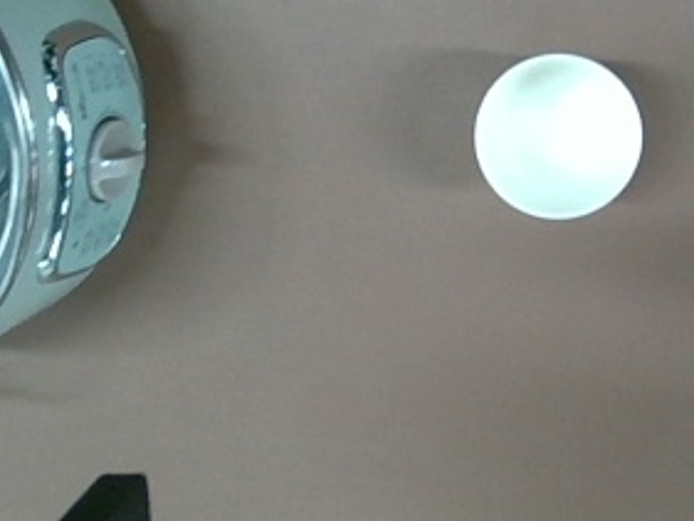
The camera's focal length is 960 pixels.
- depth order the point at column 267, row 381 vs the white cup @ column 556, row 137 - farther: the point at column 267, row 381
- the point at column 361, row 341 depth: 56.7cm
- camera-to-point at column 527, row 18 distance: 49.6cm
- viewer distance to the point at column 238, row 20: 52.5cm
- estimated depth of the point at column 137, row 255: 57.7cm
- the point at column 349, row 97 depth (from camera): 52.6cm
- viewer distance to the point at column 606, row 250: 52.5cm
